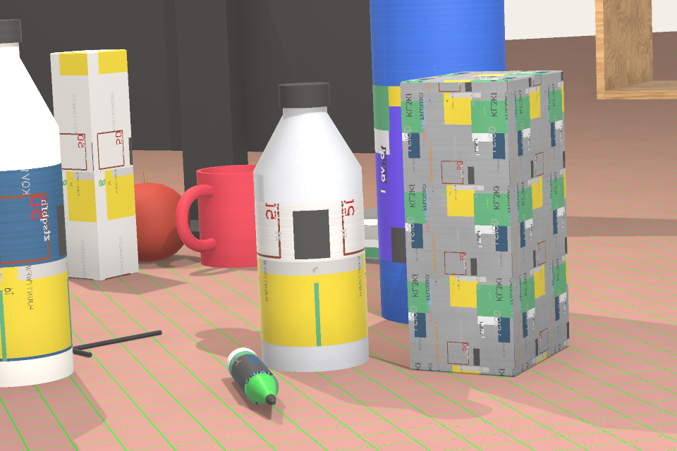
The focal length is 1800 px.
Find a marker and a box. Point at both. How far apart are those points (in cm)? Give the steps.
Marker: pixel (252, 376), depth ≈ 96.4 cm
Box: pixel (485, 220), depth ≈ 100.3 cm
Gap in the image plane ≈ 15.3 cm
Depth gap = 100.3 − 96.4 = 3.9 cm
Total distance = √(gap in the image plane² + depth gap²) = √(15.3² + 3.9²) = 15.8 cm
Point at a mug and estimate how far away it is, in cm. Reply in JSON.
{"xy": [221, 216], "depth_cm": 143.4}
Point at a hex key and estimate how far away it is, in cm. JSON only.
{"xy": [111, 341], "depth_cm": 114.8}
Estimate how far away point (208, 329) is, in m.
1.185
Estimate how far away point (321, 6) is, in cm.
159.9
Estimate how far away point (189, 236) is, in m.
1.417
